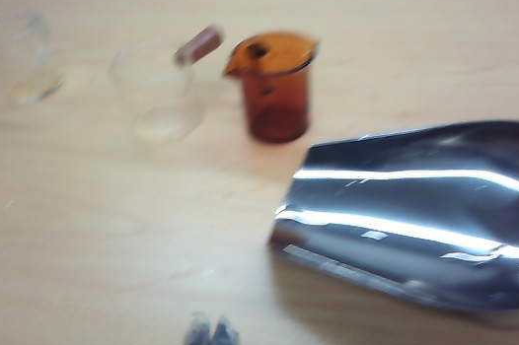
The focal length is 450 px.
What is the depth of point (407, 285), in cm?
22.8
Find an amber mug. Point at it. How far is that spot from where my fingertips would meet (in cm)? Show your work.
Where the fingertips would meet: pixel (211, 332), depth ~ 9.6 cm
Amber mug: pixel (270, 63), depth ~ 32.5 cm
Forward = object depth - fingertip depth = 32.5 - 9.6 = 22.9 cm
Right of the fingertips ~ 2.2 cm
Down from the fingertips ~ -10.6 cm
Total distance = sqrt(forward**2 + right**2 + down**2) = sqrt(22.9**2 + 2.2**2 + (-10.6)**2) = 25.3 cm
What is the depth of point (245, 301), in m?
0.24
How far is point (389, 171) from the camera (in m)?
0.27
